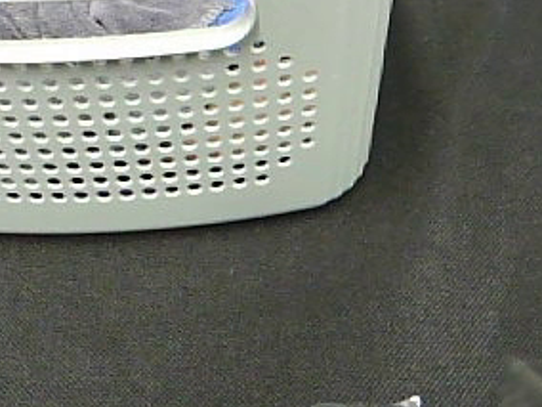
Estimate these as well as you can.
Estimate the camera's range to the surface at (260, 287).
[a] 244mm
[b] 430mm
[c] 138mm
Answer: [b] 430mm
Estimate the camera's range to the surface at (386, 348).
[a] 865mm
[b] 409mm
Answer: [b] 409mm
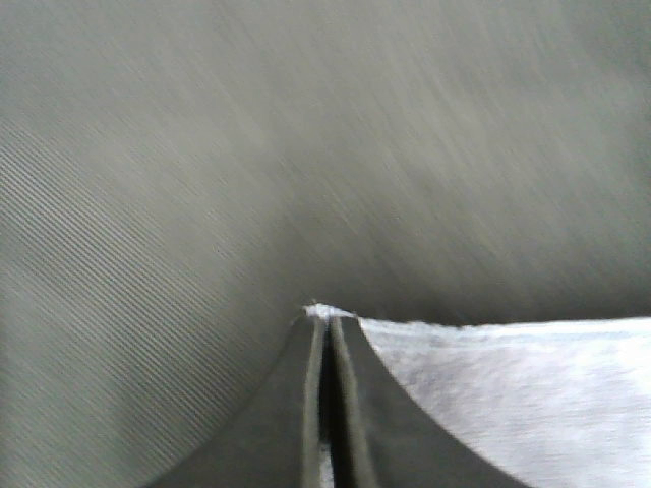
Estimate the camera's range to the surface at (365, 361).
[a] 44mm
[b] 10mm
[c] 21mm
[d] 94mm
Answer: [d] 94mm
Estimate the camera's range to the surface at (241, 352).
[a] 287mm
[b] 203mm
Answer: [b] 203mm
